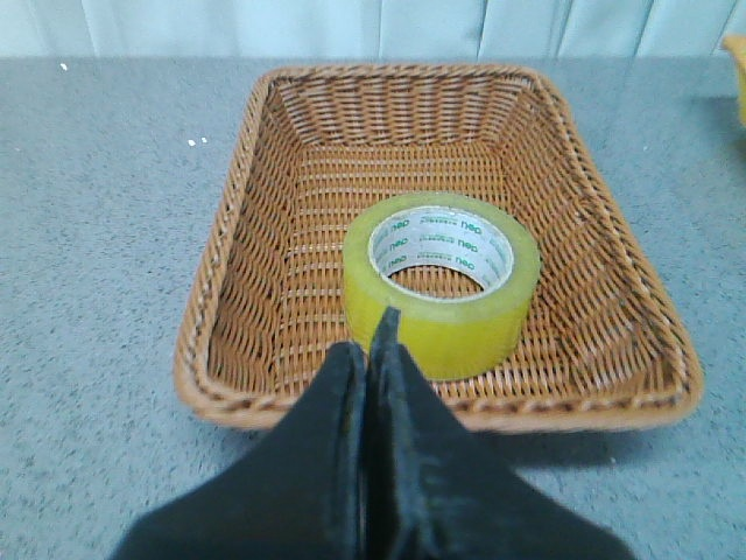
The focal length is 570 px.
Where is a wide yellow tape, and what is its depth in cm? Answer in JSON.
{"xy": [459, 337], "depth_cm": 28.3}
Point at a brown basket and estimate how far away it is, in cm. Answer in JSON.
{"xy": [338, 139], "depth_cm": 49.7}
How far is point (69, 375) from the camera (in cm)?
32.9
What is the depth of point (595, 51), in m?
0.670
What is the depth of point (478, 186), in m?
0.453
